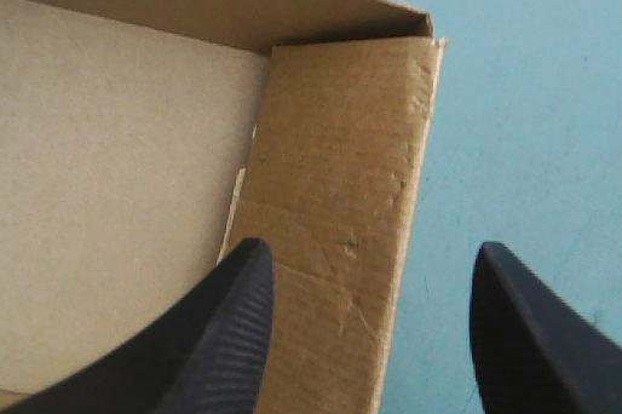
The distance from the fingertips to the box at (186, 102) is 19.0 cm.
